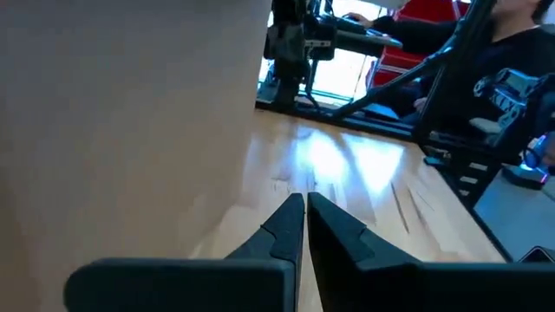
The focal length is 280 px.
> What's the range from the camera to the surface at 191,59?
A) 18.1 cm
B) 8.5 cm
A) 18.1 cm
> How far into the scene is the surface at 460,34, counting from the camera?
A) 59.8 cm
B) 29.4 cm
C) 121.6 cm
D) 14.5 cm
A) 59.8 cm
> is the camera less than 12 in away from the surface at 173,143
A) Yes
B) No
A) Yes
